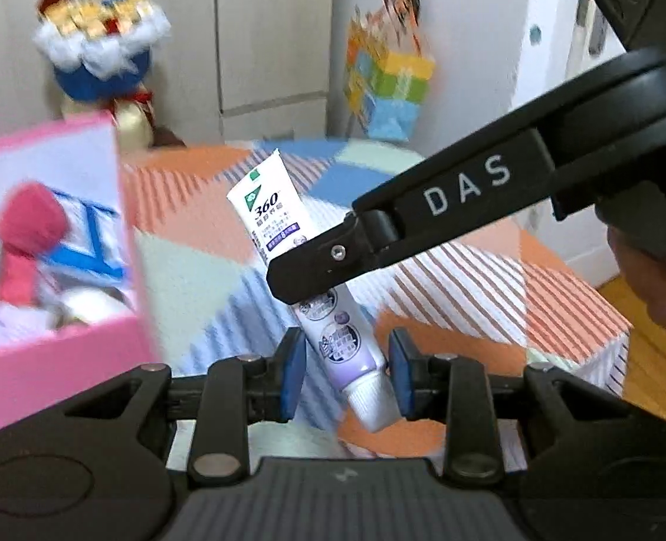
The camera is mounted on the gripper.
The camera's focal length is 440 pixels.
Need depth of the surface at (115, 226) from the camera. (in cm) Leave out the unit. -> 40.5
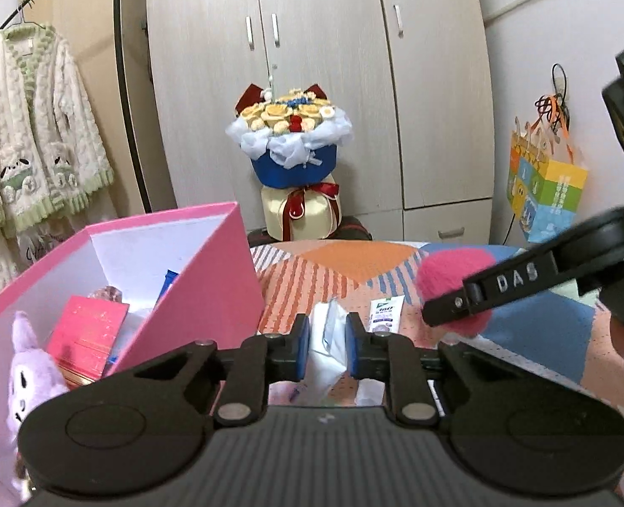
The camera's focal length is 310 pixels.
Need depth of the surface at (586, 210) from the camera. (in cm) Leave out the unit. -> 50.1
